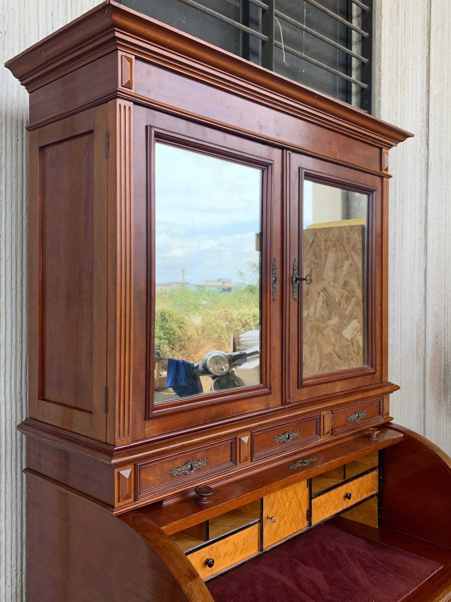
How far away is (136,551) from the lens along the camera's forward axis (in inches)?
42.1

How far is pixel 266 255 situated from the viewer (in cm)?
147

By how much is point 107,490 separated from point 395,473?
4.23 ft

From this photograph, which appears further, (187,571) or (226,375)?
(226,375)

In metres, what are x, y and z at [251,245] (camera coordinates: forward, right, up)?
(1.44, 0.08, 0.16)

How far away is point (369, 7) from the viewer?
2.61 m

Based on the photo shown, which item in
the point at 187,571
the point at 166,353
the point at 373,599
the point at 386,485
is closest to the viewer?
the point at 187,571

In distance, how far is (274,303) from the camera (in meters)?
1.49

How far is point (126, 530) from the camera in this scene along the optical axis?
43.1 inches

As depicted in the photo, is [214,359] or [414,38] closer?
[214,359]

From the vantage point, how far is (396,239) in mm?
2773

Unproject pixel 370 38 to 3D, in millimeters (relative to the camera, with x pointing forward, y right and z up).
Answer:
(2623, 754, 1366)

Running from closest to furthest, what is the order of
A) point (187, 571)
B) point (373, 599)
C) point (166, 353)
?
point (187, 571)
point (166, 353)
point (373, 599)

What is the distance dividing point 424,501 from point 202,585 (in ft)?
4.04

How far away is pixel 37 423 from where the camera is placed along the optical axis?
53.0 inches

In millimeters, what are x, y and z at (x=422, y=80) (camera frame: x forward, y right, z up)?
(2916, 1142, 1275)

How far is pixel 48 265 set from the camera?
1.34 metres

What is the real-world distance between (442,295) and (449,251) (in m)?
0.28

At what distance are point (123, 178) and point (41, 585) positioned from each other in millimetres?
1086

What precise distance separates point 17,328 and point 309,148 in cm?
105

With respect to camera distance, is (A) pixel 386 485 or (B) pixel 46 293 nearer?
(B) pixel 46 293

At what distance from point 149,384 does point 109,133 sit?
0.58m

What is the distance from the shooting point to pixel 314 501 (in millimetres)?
1696
